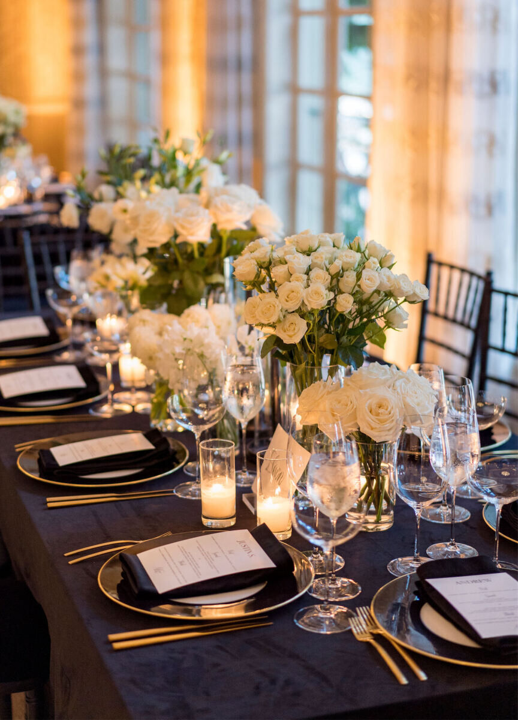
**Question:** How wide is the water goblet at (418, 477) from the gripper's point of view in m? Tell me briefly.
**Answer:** About 0.08 meters, judging by the image.

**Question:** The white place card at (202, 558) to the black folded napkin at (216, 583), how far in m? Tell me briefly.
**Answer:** About 0.07 meters.

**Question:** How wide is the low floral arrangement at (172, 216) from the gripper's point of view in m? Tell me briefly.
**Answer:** Around 0.45 meters across.

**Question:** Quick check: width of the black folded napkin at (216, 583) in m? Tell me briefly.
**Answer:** Somewhere near 0.10 meters.

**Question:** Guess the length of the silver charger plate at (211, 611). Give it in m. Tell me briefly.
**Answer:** About 0.31 meters, I think.

